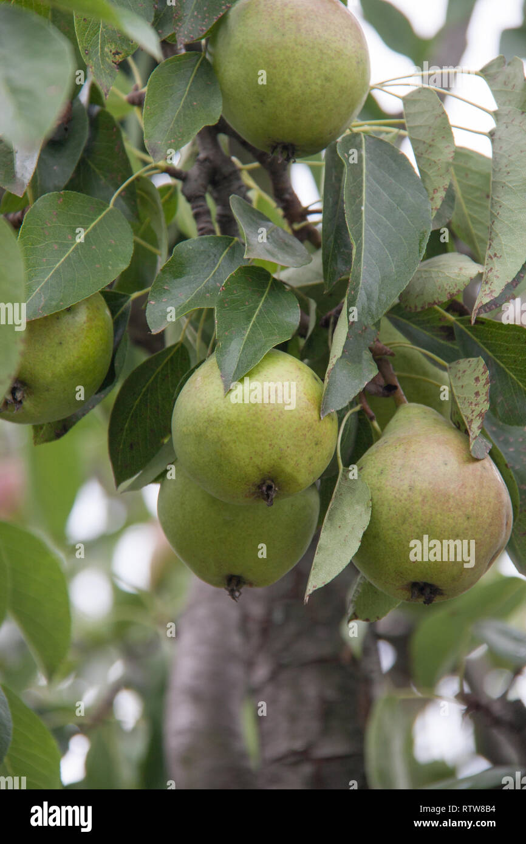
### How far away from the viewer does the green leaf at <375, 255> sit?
20.3 inches

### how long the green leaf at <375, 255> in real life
4.3 inches

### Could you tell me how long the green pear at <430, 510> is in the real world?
3.2 inches

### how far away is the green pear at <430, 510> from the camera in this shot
20.0 inches

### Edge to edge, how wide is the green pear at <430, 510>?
2.3 inches

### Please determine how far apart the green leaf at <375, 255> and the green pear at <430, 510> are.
4.2 inches

